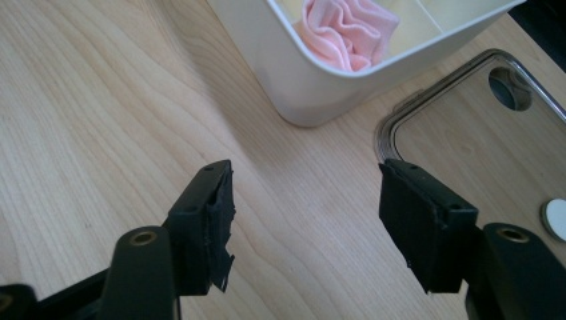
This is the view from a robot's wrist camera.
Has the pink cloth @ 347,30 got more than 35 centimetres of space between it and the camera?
nope
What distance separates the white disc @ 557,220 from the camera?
23.6 centimetres
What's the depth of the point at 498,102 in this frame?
27.0 centimetres
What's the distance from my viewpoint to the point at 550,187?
25.0 centimetres
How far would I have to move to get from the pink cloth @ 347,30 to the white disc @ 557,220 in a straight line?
23.3 centimetres
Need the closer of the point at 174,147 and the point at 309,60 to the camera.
the point at 309,60
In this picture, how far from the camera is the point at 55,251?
15.6 centimetres
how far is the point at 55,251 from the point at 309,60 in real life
16.7 centimetres
